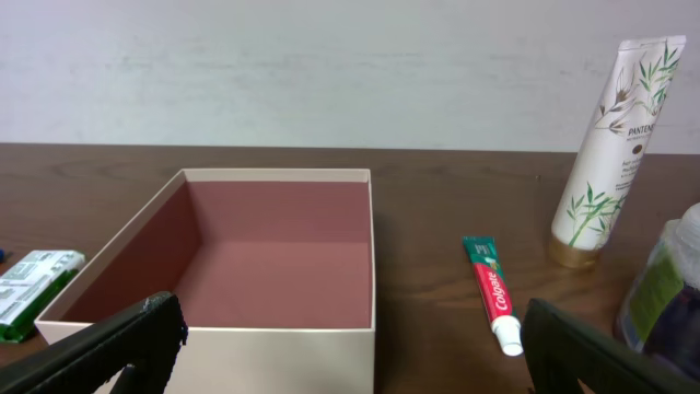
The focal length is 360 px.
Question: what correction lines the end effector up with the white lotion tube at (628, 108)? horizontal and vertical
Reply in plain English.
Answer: 218 mm to the right and 19 mm up in the gripper's frame.

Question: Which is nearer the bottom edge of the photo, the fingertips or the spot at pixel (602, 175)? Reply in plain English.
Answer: The fingertips are nearer the bottom of the photo than the spot at pixel (602, 175).

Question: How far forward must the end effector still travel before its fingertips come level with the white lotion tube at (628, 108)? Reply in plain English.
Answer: 206 mm or so.

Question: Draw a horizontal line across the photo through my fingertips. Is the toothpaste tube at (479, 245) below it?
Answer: Nope.

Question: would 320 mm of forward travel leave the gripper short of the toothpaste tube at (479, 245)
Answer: nope

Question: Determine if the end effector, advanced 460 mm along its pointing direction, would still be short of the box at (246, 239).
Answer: nope

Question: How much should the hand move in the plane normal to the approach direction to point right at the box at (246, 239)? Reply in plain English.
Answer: Aligning the claw with the box at (246, 239) in gripper coordinates takes 114 mm to the left and 138 mm down.

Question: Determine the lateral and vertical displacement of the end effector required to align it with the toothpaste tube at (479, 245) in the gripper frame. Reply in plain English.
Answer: The sideways and vertical offset from the gripper's axis to the toothpaste tube at (479, 245) is 138 mm to the right and 131 mm down.

